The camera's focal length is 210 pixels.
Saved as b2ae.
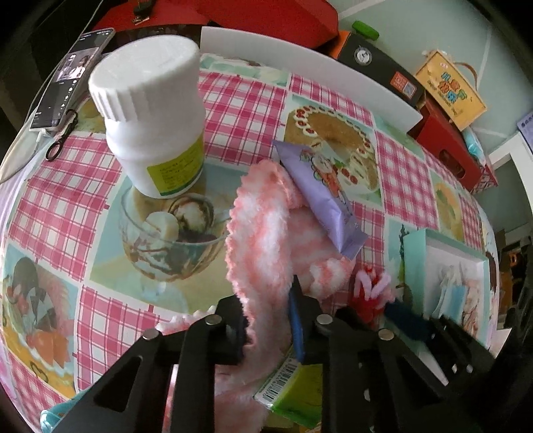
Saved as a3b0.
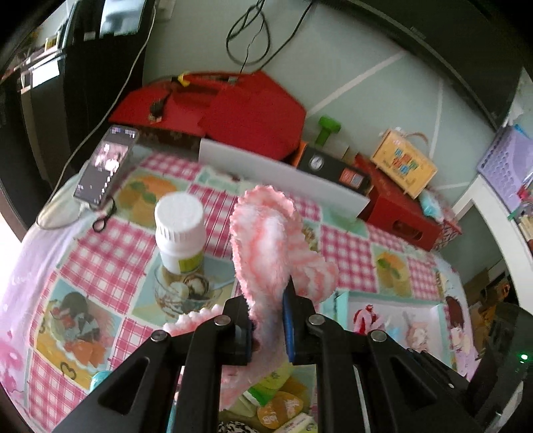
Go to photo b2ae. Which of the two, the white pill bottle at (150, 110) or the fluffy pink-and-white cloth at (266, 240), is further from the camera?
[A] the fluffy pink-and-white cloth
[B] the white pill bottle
A

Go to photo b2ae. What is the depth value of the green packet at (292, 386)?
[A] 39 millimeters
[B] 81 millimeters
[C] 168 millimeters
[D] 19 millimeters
B

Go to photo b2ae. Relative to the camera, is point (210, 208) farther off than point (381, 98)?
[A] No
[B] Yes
A

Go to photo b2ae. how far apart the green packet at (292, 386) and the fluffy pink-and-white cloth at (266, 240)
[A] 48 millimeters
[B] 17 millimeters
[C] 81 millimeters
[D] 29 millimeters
C

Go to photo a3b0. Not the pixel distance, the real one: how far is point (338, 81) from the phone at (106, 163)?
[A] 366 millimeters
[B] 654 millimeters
B

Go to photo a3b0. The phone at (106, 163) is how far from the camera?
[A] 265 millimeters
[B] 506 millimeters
A

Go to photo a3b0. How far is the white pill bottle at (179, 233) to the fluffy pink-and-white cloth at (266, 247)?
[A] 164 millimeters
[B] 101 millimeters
B

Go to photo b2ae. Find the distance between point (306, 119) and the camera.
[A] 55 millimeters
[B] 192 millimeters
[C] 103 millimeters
B

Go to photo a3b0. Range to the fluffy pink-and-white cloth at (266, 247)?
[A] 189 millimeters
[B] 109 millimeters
B

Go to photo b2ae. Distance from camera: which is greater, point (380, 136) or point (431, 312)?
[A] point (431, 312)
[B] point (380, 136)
B

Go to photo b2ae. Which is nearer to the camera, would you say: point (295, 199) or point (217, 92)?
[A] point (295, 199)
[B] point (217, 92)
A

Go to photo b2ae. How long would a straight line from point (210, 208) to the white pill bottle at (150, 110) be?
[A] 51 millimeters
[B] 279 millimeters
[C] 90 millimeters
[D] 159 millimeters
C

